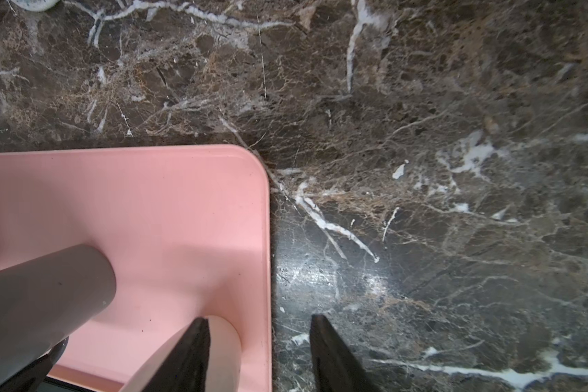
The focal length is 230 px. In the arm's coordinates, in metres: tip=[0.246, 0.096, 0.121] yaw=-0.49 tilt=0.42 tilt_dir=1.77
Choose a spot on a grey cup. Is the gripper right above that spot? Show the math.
Grey cup: at (20, 306)
Where the gripper would land: (293, 240)
Gap right in the image ≈ -0.191 m
Gap up in the image ≈ -0.036 m
Image right, in the arm's axes = (cos(yaw), sin(yaw)) = (cos(-0.49), sin(-0.49)) = (0.882, -0.471)
Image up, in the arm's axes = (-sin(yaw), cos(yaw)) = (0.471, 0.882)
Move = gap right · image right + gap up · image up = -0.191 · (0.882, -0.471) + (-0.036) · (0.471, 0.882) = (-0.185, 0.058) m
New position = tip + move = (0.246, 0.096) + (-0.185, 0.058) = (0.061, 0.154) m
Length of the move = √((-0.185)² + 0.058²) = 0.194 m
Lined up (within 0.02 m)? 0.194 ≥ 0.02, so no
